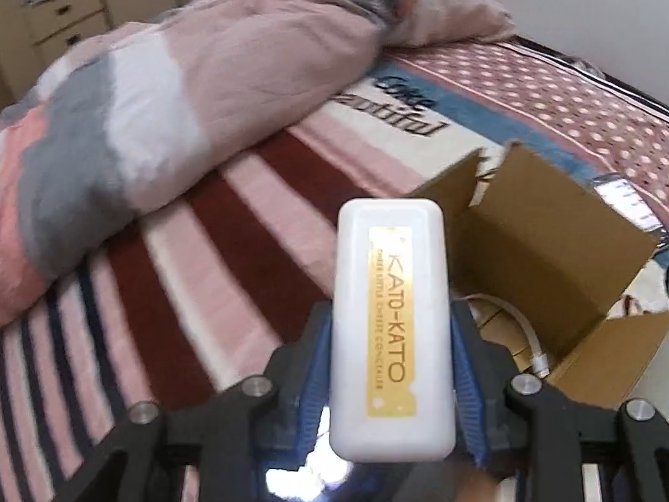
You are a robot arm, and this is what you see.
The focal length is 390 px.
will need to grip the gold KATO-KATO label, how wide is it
It's about 1.3 centimetres across.
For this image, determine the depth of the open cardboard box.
It's 30.4 centimetres away.
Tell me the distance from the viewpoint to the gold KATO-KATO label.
About 10.9 centimetres from the camera.
